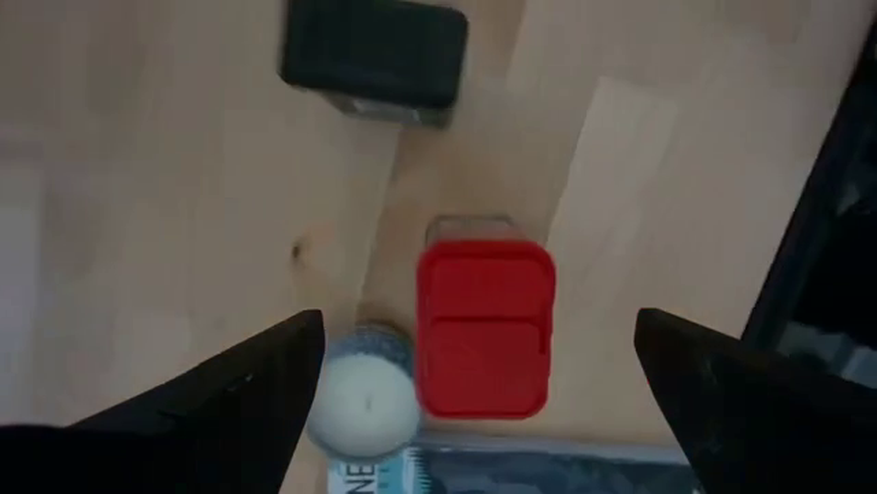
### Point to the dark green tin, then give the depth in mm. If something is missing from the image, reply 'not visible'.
(376, 51), 135 mm

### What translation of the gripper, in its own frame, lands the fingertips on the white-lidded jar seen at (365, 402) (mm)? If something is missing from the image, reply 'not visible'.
Shift 46 mm left, 82 mm down and 74 mm forward.

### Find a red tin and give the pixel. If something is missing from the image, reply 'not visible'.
(485, 327)

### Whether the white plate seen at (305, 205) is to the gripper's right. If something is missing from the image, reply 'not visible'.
not visible

